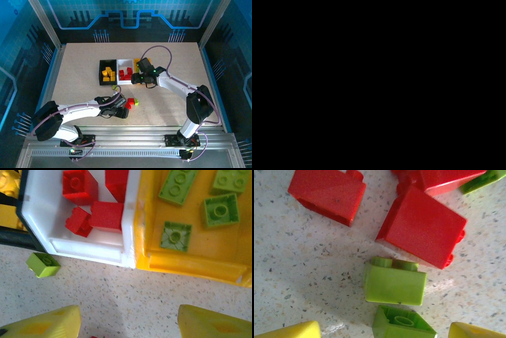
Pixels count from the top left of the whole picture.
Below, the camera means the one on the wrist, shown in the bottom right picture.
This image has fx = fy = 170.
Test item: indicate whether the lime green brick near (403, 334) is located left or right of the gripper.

Right.

